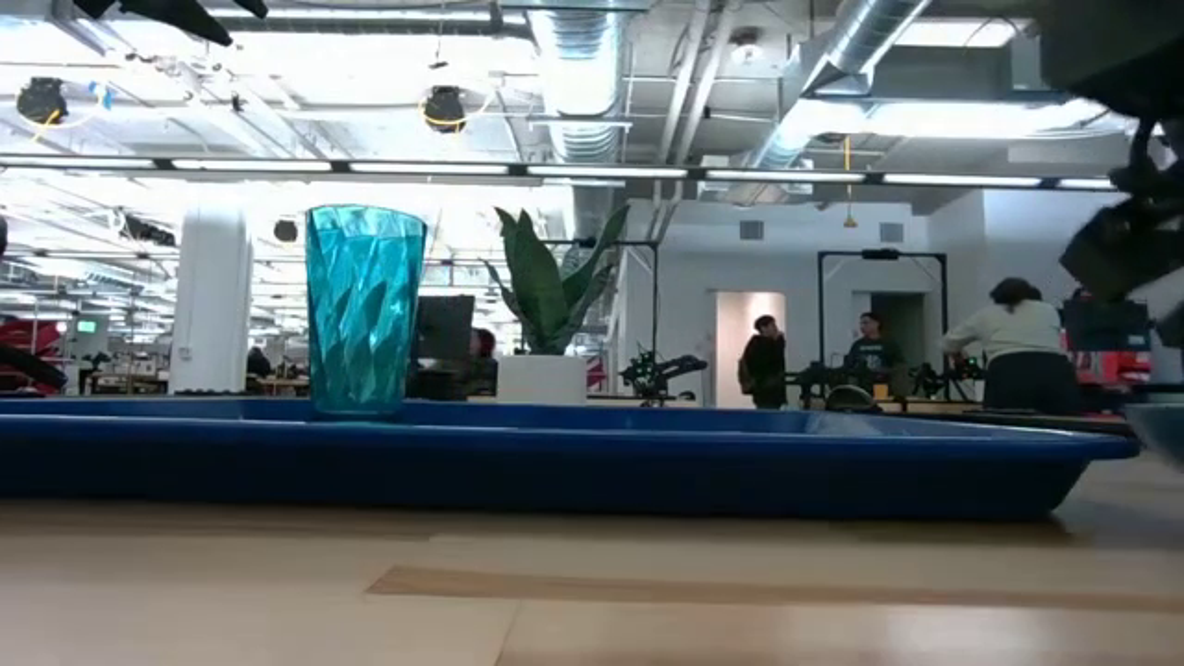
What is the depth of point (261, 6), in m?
0.522
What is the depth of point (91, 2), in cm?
50.4
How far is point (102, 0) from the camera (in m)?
0.501
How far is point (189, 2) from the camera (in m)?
0.532
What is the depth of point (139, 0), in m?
0.499
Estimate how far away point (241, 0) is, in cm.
50.4
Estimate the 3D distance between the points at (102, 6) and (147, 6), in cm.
3.8
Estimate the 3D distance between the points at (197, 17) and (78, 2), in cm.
8.6
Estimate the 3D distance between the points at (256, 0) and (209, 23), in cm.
6.2
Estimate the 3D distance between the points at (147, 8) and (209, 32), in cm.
4.6
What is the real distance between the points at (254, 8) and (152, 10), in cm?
8.3
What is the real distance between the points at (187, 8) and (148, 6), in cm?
3.2
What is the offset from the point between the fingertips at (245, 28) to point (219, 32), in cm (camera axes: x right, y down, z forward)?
-2.7, 0.0, 0.6
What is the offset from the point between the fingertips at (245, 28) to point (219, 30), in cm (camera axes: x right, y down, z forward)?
-2.7, -0.2, 0.7
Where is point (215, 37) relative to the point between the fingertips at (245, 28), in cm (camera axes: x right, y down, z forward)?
-2.8, 0.7, 0.2
